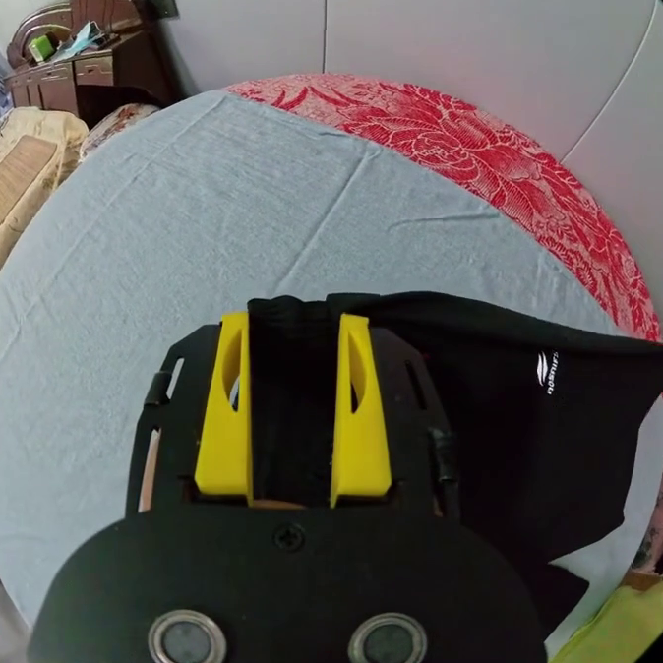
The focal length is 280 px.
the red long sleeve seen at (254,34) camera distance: can't see any red long sleeve
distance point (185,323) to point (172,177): 25.9 cm
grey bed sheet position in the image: (188,233)
